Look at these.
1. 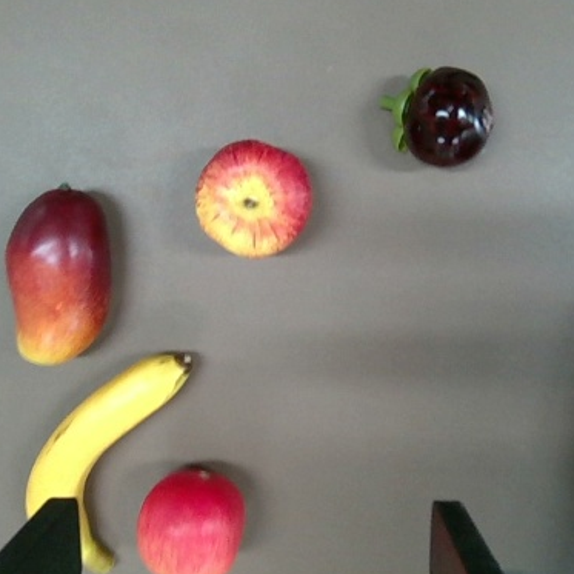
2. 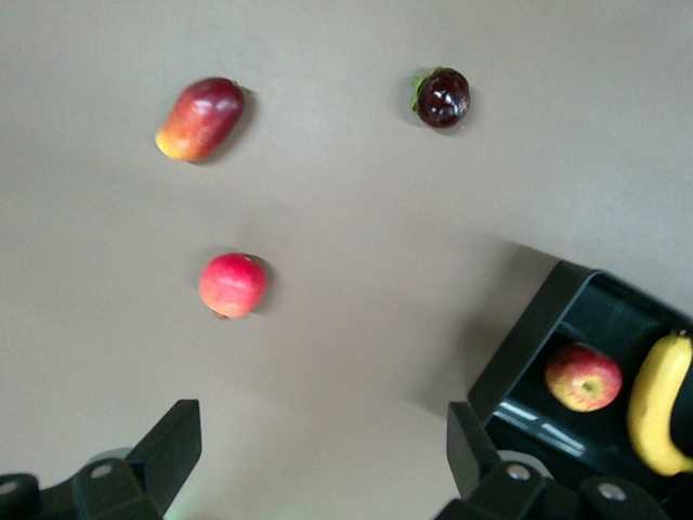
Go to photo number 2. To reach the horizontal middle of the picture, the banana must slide left.
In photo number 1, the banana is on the left.
